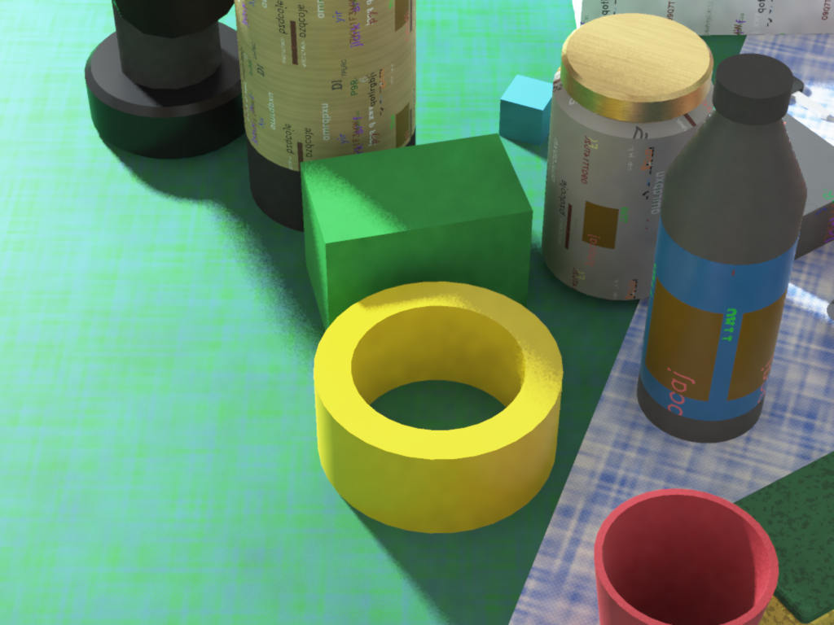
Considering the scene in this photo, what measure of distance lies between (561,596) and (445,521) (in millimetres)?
59

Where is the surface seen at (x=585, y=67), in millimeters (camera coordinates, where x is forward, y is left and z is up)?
(757, -76, 110)

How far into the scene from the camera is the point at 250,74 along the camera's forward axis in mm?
818

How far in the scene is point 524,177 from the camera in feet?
2.947

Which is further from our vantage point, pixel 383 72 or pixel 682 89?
pixel 383 72

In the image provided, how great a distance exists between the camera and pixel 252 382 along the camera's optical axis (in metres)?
0.788

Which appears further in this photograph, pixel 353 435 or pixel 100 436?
pixel 100 436

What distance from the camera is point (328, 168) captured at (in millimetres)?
798

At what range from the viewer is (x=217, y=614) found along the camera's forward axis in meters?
0.692

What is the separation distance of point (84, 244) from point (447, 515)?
26.2cm

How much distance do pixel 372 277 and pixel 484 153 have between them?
0.084 meters

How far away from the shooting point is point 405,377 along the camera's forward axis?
0.783 meters

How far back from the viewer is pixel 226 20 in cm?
100.5

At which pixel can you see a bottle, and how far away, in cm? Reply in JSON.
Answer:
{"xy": [723, 259], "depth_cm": 68.4}

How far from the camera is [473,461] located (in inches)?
27.30

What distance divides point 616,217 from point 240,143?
0.777 ft

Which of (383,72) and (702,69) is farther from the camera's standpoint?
(383,72)

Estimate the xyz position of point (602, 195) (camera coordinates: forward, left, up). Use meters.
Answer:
(0.778, -0.086, 0.054)
